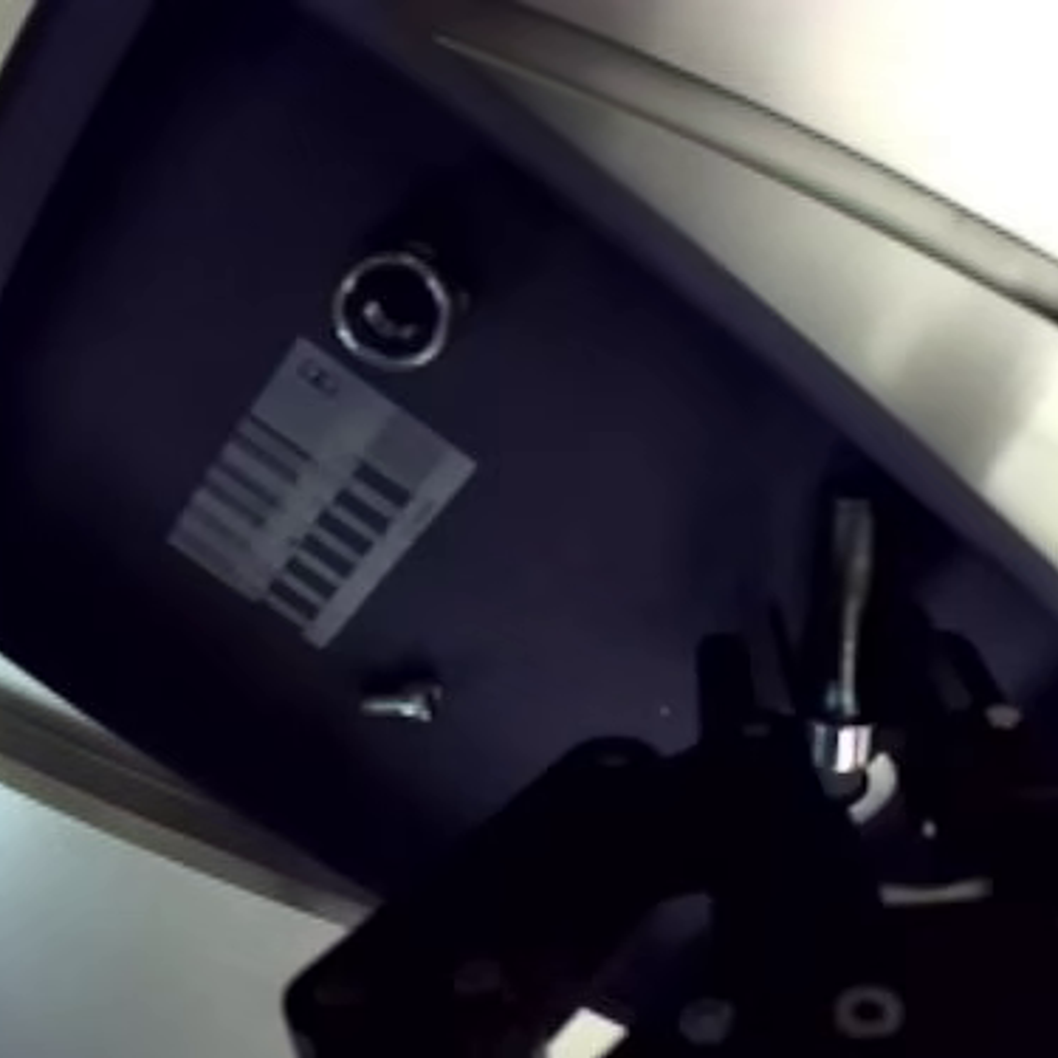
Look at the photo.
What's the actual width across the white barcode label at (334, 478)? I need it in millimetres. Maybe 36 millimetres.
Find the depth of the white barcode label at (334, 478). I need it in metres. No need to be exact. 0.18 metres.
